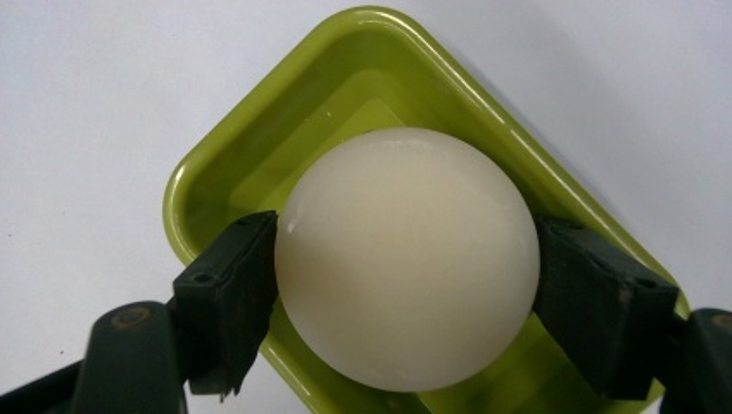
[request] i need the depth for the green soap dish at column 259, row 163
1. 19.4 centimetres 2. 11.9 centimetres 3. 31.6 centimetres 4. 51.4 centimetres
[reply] 2. 11.9 centimetres
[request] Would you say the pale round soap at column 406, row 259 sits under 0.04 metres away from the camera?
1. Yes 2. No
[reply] 2. No
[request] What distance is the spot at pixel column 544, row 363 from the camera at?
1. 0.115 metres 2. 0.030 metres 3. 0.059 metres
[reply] 1. 0.115 metres
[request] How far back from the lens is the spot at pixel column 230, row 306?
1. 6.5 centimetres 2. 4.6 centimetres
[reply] 1. 6.5 centimetres
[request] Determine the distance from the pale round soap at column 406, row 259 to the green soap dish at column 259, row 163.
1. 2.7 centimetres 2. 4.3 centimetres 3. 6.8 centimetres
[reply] 3. 6.8 centimetres
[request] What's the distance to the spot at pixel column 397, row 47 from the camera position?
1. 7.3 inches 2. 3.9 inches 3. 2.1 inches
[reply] 2. 3.9 inches
